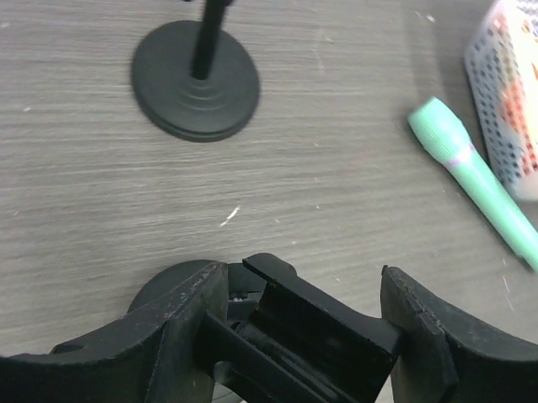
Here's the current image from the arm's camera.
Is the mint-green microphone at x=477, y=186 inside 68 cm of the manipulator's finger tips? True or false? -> true
